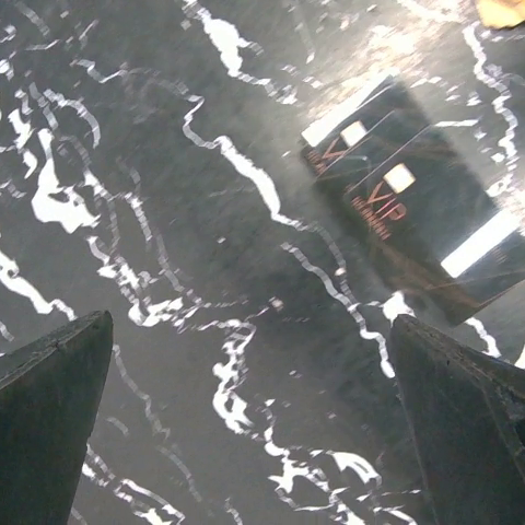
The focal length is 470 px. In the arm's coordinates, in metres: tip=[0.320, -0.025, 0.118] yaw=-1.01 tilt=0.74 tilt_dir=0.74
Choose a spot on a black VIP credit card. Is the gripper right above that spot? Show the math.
Black VIP credit card: at (450, 251)
Where the gripper would land: (282, 271)
Gap right in the image ≈ 0.083 m
Gap up in the image ≈ 0.013 m
Image right, in the arm's axes = (cos(yaw), sin(yaw)) = (cos(-1.01), sin(-1.01)) = (0.532, -0.847)
Image up, in the arm's axes = (-sin(yaw), cos(yaw)) = (0.847, 0.532)
Move = gap right × image right + gap up × image up = 0.083 × (0.532, -0.847) + 0.013 × (0.847, 0.532) = (0.055, -0.063) m
New position = tip + move = (0.320, -0.025) + (0.055, -0.063) = (0.375, -0.088) m
Distance to move = √(0.055² + (-0.063)²) = 0.084 m
Lined up (within 0.02 m)? 0.084 ≥ 0.02, so no
